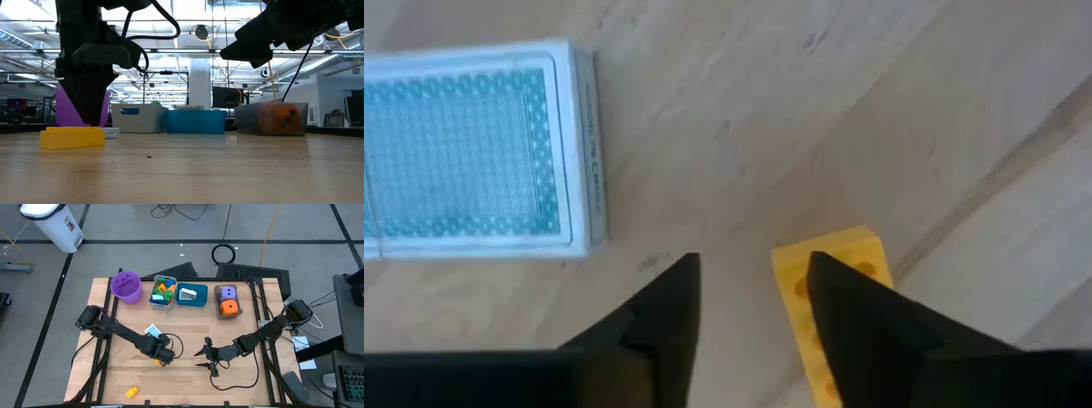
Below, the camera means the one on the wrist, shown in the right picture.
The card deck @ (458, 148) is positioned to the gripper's left.
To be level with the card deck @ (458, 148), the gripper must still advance 27 mm.
